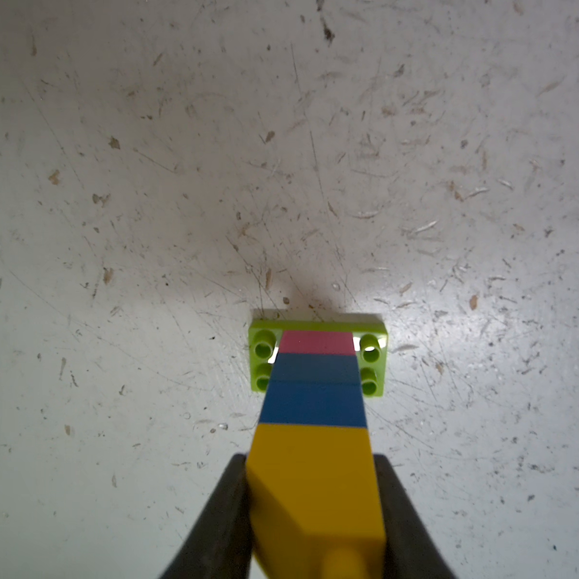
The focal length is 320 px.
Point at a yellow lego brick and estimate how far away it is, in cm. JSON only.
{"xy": [316, 507], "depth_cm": 6.8}
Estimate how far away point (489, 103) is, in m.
0.122
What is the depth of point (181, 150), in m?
0.133
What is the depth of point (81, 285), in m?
0.154
